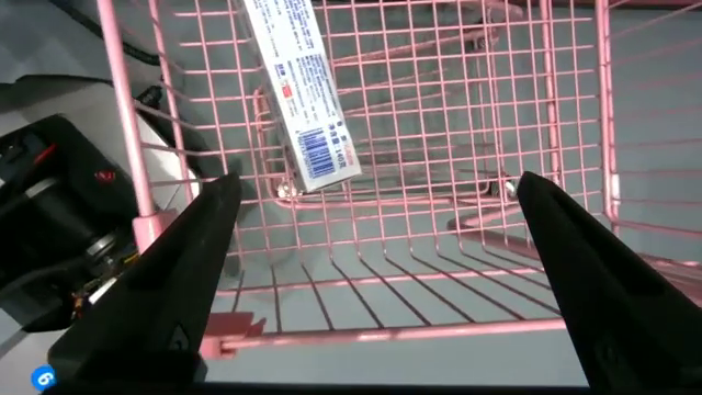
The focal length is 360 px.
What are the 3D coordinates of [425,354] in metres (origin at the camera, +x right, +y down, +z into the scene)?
(0.224, 0.420, 0.978)

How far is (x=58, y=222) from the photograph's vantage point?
2.286ft

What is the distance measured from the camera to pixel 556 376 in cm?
103.2

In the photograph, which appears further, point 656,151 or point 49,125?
point 656,151

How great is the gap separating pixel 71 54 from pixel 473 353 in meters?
1.219

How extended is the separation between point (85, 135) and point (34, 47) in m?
0.321

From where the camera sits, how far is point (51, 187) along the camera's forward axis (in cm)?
67.8

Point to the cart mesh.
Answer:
(461, 131)

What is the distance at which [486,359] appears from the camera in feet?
3.268

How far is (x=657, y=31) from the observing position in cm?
97.4

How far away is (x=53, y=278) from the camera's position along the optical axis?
29.41 inches

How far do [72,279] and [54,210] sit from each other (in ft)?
0.550

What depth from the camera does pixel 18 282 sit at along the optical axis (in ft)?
2.370

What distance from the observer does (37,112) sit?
0.641 meters

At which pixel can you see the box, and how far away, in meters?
(302, 99), 0.246 meters

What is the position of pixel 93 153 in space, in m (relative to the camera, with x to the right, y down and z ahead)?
(-0.447, -0.085, 0.653)

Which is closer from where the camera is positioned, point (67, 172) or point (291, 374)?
point (67, 172)

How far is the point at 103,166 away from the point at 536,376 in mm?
1198
